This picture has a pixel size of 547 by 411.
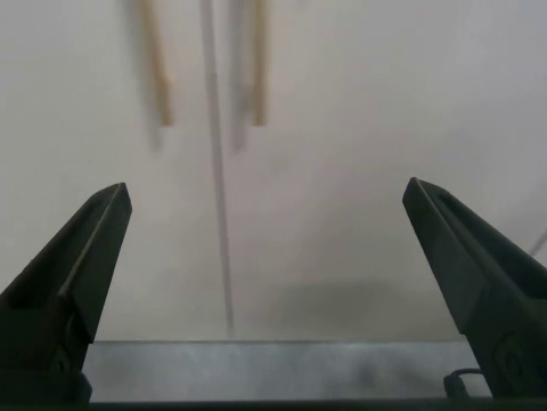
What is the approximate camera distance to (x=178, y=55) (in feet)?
0.97

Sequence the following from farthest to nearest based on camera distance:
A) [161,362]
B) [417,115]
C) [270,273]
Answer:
[161,362] → [270,273] → [417,115]

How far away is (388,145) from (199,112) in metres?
0.19

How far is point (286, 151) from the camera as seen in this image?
37.4 centimetres

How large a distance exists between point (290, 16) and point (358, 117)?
114mm

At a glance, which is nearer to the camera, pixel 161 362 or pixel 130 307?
pixel 130 307

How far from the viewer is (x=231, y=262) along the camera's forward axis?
1.647ft

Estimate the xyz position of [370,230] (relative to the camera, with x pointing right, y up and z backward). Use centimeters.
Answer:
(12.1, -3.1, -47.4)

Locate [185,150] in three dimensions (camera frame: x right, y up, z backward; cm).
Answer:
(-8.8, 5.5, -36.3)

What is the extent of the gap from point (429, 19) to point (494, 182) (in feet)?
0.71

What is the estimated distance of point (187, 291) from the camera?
0.55m

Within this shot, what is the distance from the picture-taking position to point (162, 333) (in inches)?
25.11

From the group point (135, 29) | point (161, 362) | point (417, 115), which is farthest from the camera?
point (161, 362)

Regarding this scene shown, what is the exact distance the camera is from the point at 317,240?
480 mm

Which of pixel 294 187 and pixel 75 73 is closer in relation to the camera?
pixel 75 73

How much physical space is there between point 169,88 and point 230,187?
0.13 meters

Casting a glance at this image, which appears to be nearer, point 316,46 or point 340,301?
point 316,46

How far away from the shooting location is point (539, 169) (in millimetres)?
423

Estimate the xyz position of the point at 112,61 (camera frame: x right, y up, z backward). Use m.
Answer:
(-0.132, 0.118, -0.292)

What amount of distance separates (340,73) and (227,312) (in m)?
0.42

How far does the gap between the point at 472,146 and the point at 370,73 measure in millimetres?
146

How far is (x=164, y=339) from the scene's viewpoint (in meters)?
0.66

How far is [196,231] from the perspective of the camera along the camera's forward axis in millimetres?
450
